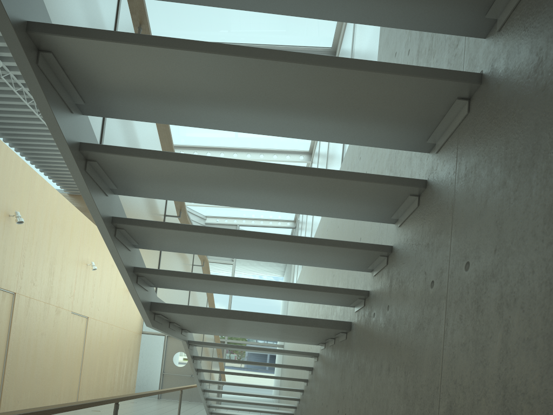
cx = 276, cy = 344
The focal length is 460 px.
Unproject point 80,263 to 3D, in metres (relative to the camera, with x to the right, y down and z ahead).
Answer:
(-4.17, -1.72, 9.74)

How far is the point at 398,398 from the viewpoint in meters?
2.11

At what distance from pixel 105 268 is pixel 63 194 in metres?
2.92

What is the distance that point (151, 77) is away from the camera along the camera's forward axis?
5.48 ft

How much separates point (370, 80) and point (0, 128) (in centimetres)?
976

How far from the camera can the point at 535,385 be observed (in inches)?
42.1

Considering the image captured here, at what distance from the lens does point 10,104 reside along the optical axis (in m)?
7.86

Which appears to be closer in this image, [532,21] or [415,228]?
[532,21]

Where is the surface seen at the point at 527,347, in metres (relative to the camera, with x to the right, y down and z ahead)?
(0.61, 0.01, 1.12)

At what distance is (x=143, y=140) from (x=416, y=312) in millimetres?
2089

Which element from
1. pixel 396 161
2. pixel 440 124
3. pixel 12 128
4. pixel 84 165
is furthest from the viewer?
pixel 12 128

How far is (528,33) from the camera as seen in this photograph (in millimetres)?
1257

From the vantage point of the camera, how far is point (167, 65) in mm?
1597

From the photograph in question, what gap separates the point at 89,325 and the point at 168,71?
9787 millimetres

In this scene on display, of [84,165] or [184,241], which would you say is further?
[184,241]

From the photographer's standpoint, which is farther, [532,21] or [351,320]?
[351,320]

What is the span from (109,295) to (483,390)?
456 inches

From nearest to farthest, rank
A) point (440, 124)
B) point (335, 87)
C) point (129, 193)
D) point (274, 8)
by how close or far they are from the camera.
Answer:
point (274, 8)
point (335, 87)
point (440, 124)
point (129, 193)

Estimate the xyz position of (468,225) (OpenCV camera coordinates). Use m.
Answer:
(0.64, -0.40, 1.53)

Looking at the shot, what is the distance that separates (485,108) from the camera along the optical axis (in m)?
1.49

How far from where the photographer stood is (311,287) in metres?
2.95

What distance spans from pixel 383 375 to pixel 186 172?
1.39 meters

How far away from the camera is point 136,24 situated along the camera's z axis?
2306 millimetres
